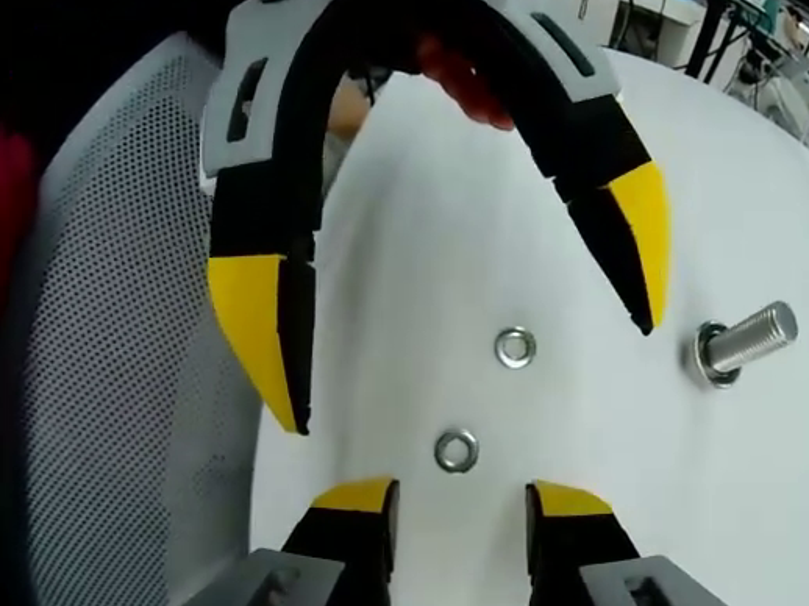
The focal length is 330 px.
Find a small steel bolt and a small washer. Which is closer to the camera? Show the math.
Small steel bolt: at (723, 349), depth ≈ 11.6 cm
Small washer: at (516, 339), depth ≈ 15.4 cm
Compare the depths: 11.6 < 15.4
Closer: small steel bolt
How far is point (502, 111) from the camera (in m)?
0.09
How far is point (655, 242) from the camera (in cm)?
7.5
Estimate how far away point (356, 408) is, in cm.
14.9
